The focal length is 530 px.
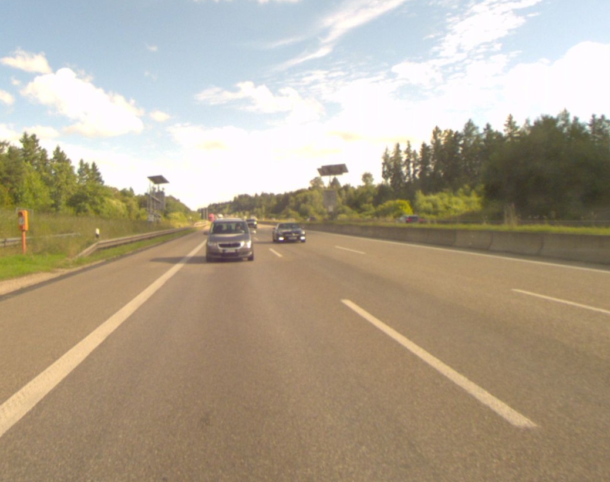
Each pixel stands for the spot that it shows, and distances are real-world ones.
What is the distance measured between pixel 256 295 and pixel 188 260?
10.7 meters

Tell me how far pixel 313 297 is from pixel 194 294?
2732 mm

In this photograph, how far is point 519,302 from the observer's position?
10.4 m

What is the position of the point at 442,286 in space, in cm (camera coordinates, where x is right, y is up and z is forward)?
(294, -102, 1270)

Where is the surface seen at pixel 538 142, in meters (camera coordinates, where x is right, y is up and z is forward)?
(24.06, 10.60, 61.27)

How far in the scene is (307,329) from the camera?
8.05 meters

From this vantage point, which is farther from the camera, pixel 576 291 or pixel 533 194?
pixel 533 194

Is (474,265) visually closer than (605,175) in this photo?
Yes

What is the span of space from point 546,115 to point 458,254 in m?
46.7

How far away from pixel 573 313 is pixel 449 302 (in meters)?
1.95

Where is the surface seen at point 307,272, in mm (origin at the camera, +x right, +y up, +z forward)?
(-94, -920, 16052)

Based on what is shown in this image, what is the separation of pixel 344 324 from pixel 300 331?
835 mm

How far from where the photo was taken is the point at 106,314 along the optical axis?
30.8ft

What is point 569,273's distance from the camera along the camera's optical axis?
15.0m

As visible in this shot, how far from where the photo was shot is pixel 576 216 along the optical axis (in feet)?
184

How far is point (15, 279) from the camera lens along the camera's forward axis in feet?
45.8

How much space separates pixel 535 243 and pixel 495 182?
4907cm

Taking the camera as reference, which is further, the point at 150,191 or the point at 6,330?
the point at 150,191

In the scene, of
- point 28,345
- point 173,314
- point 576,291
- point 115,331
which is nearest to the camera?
point 28,345

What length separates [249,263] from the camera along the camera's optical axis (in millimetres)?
19344

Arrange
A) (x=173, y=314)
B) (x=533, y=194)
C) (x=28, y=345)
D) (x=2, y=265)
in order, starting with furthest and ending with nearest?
(x=533, y=194) > (x=2, y=265) > (x=173, y=314) > (x=28, y=345)

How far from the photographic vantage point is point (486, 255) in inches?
841

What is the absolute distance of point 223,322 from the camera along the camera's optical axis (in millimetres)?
8620
